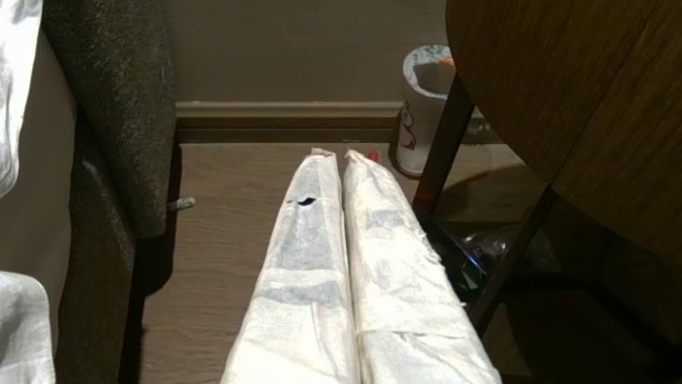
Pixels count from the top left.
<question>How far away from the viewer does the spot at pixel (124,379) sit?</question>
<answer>I'd estimate 77.5 centimetres.</answer>
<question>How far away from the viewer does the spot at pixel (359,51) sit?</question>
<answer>I'd estimate 88.9 centimetres.</answer>
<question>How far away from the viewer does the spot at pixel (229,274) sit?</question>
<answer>I'd estimate 87.4 centimetres.</answer>
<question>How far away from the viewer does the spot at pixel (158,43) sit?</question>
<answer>I'd estimate 73.6 centimetres.</answer>
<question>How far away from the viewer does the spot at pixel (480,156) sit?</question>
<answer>I'd estimate 104.1 centimetres.</answer>
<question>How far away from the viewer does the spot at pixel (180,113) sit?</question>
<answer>I'd estimate 97.8 centimetres.</answer>
